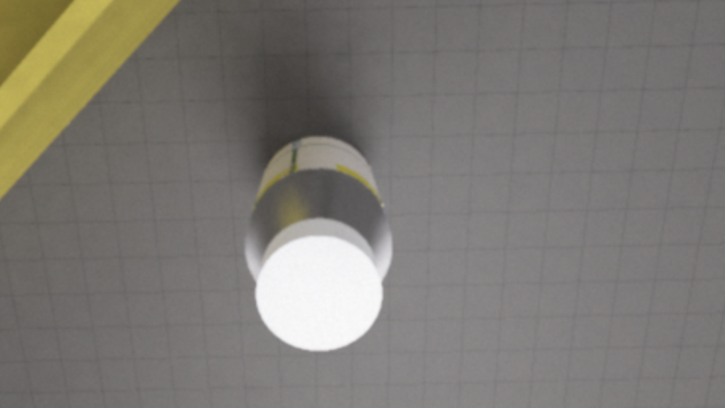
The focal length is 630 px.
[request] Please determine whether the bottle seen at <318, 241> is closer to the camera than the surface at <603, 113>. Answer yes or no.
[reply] yes
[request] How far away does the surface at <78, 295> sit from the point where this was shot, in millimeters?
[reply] about 256 millimeters
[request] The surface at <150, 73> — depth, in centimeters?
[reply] about 23.1 centimeters
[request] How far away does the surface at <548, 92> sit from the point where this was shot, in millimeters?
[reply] about 244 millimeters
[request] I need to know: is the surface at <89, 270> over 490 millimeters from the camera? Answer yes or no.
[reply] no
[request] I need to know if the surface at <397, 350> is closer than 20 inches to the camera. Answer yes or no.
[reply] yes
